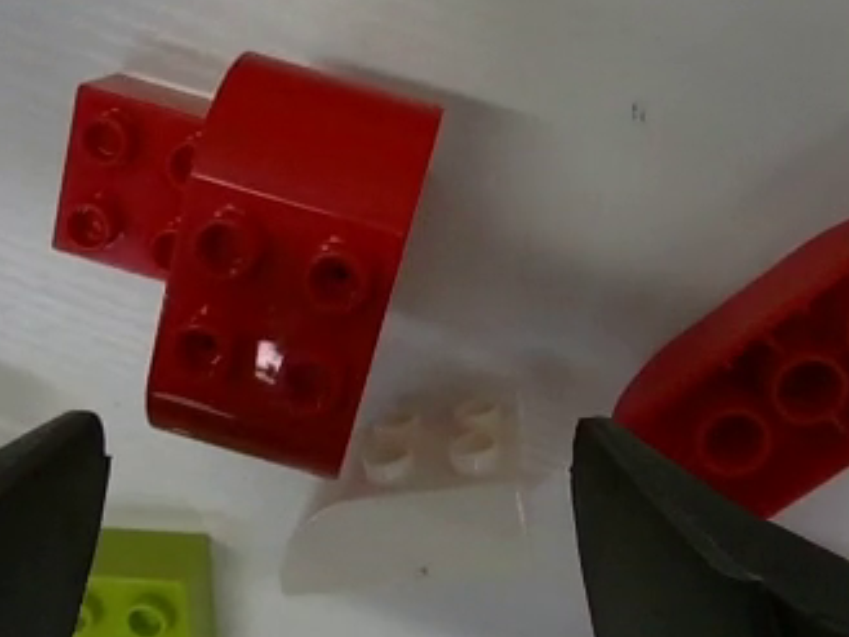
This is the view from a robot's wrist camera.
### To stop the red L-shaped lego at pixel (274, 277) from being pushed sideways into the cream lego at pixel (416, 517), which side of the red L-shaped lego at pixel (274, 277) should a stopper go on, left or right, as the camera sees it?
right

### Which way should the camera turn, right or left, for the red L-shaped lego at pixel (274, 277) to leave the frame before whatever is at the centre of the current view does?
right

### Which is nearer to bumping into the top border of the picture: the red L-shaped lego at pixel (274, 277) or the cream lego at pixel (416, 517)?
the red L-shaped lego

